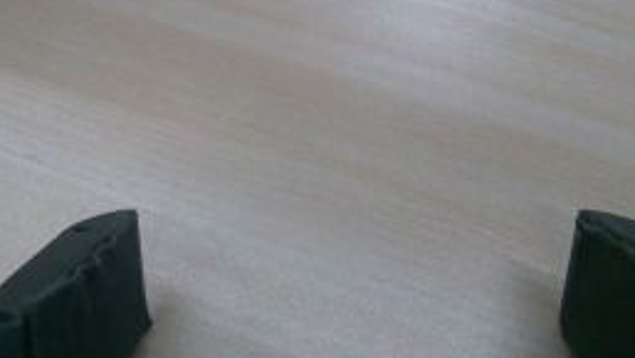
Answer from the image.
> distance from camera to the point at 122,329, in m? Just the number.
0.079
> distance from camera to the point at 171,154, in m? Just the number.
0.125
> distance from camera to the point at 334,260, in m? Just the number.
0.112
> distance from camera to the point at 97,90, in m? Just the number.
0.134
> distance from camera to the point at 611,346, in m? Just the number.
0.078
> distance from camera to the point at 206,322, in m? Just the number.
0.105
